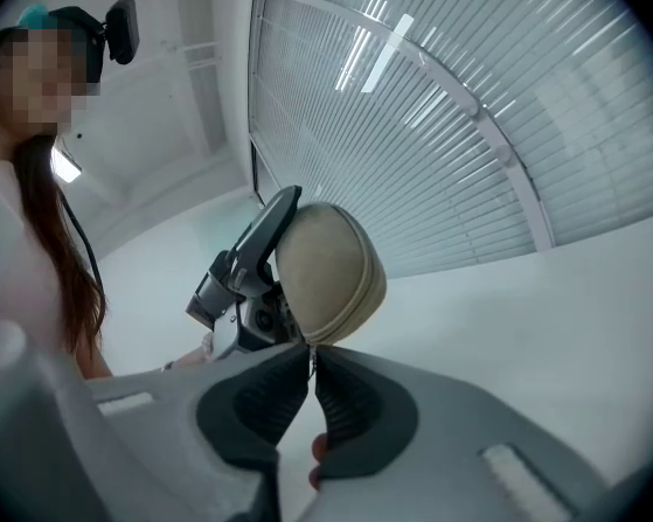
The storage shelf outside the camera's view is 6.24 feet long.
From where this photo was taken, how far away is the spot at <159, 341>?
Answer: The spot at <159, 341> sits 1.62 m from the camera.
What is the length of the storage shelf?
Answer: The storage shelf is 6.24 feet long.
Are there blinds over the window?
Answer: Yes, horizontal blinds cover the window.
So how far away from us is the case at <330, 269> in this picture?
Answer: Measured from the camera, the case at <330, 269> is 0.11 m away.
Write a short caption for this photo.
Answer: A gripper's-eye view of a tan rounded object held up in a white room with window blinds.
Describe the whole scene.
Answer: The view looks upward past the pale body and dark ribbed jaws of a gripper, with a rounded tan object just beyond the tips and another gripper-like device next to it. A person with long hair and a device on their head stands at the left, their face pixelated. Behind them are white walls, a white ceiling and a large window with blinds.
